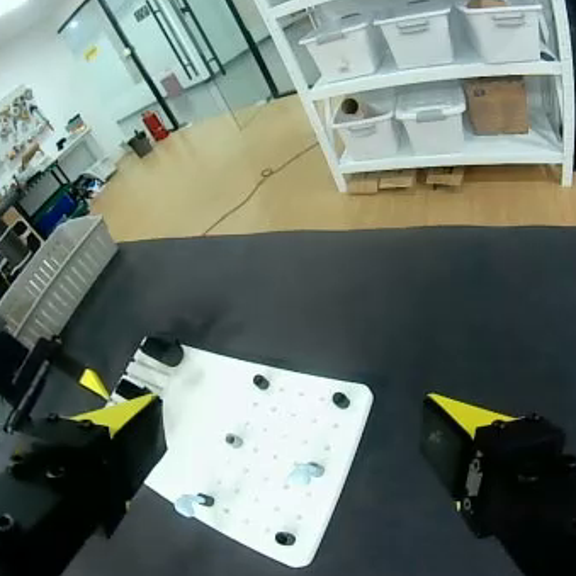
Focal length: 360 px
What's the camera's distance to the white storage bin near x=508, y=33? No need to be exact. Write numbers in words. eighty-nine centimetres
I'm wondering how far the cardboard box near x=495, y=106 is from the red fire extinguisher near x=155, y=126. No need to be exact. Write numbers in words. three hundred ninety-eight centimetres
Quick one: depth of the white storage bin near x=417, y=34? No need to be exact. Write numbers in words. one hundred eight centimetres
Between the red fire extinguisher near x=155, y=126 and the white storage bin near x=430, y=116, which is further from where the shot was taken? the red fire extinguisher
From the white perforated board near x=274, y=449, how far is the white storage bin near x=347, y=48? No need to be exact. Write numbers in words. one hundred forty-five centimetres
